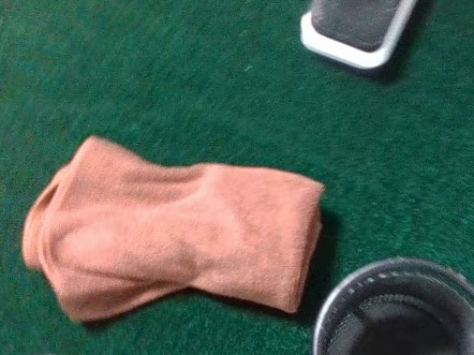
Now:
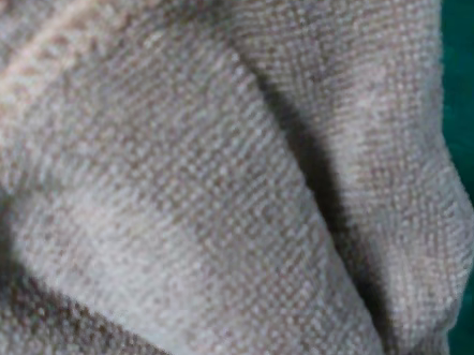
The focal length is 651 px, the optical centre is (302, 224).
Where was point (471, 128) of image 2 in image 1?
out of view
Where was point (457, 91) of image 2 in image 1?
out of view
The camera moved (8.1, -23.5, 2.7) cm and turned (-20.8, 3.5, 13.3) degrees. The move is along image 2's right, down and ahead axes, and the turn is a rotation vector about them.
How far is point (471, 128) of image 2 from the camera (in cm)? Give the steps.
In image 1: out of view, so can't triangulate
Estimated depth: about 35.4 cm
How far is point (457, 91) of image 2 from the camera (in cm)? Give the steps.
In image 1: out of view, so can't triangulate
Estimated depth: about 35.3 cm
